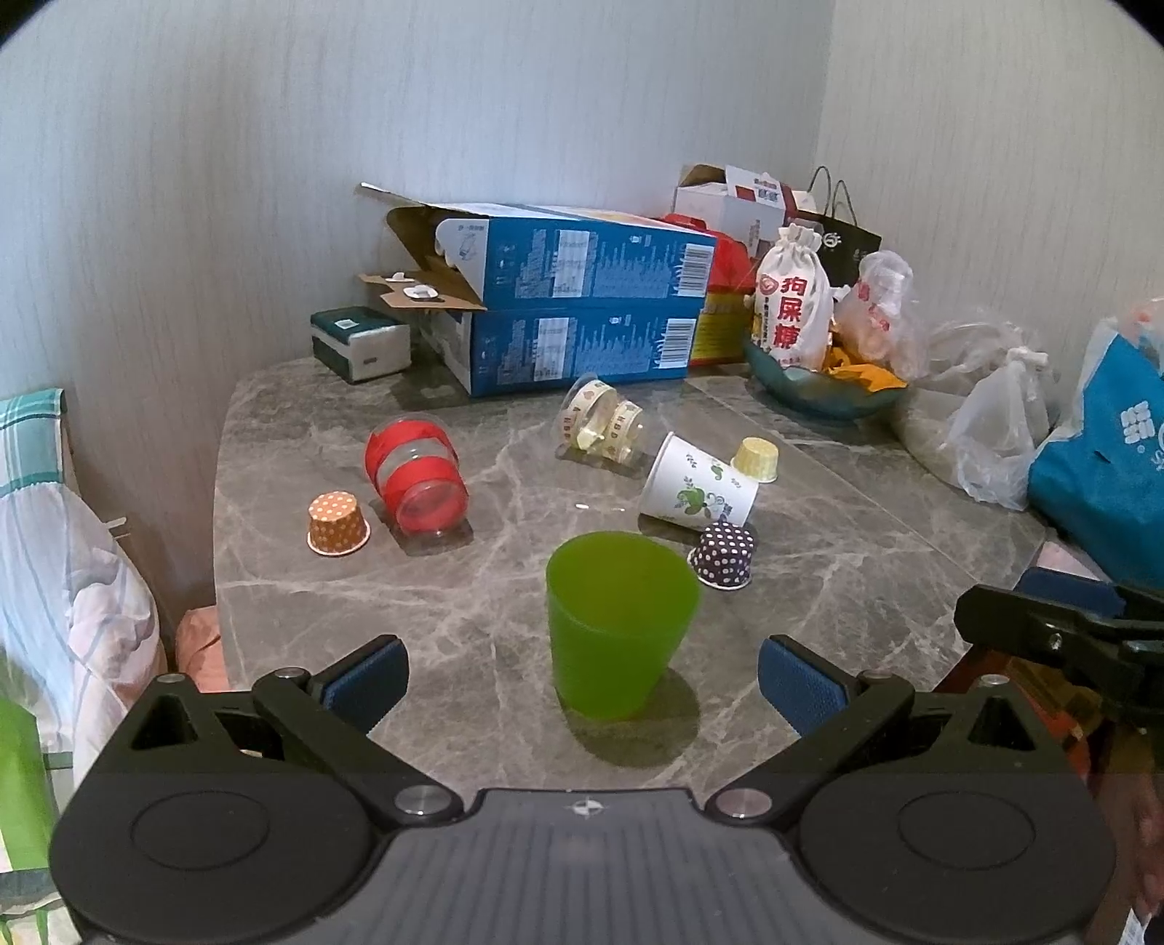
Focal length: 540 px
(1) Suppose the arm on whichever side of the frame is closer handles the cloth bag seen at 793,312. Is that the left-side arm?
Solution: no
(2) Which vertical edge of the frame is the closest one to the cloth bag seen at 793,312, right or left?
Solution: right
